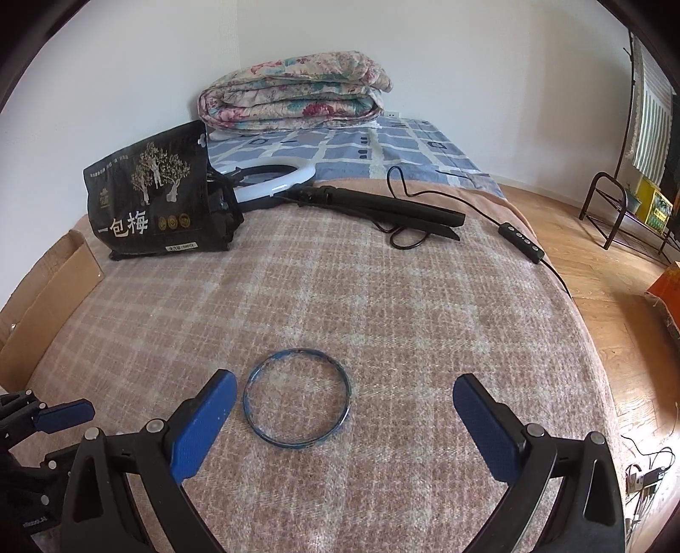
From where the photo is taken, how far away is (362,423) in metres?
0.145

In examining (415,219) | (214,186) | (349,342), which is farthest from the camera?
(415,219)

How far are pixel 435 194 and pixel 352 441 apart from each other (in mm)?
348

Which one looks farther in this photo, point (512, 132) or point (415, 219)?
point (512, 132)

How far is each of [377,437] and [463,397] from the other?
0.068 metres

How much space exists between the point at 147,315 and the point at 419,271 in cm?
27.3

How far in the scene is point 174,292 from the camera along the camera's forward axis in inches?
9.01

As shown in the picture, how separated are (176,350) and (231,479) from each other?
0.115 metres

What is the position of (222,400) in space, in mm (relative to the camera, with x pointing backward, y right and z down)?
(-93, -49, 43)

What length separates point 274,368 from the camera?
173 mm

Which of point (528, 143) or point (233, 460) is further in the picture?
point (528, 143)

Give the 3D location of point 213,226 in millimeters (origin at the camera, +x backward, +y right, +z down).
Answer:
(-248, -137, -74)

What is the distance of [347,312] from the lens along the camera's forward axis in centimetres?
20.8

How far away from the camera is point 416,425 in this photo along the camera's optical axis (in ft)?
0.463

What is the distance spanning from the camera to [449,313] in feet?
0.664

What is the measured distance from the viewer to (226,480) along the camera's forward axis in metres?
0.116

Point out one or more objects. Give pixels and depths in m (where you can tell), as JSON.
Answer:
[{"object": "thin blue bangle", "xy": [298, 398]}, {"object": "folded quilt", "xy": [298, 92], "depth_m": 0.737}]

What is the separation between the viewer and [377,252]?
0.262 m
